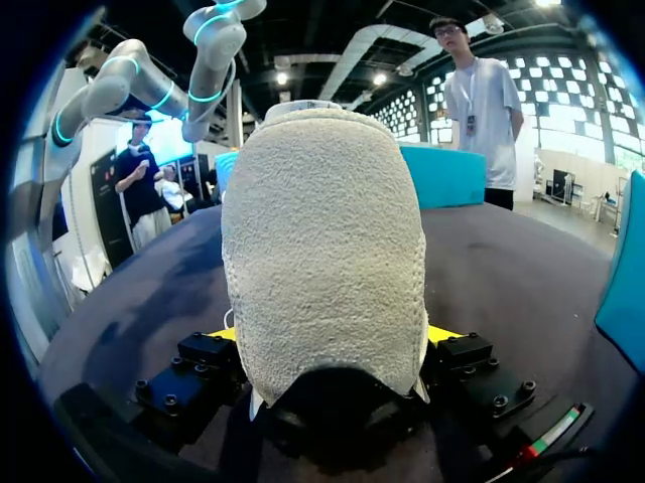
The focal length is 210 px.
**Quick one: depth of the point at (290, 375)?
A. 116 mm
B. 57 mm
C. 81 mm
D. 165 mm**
B.

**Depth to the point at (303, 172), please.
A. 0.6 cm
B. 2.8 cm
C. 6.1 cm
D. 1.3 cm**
C.

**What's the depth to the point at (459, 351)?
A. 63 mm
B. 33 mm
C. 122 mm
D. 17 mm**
A.

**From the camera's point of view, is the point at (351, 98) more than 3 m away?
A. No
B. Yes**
B.

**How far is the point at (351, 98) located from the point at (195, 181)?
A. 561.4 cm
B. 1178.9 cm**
A.

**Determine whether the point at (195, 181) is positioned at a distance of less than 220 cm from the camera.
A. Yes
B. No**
B.

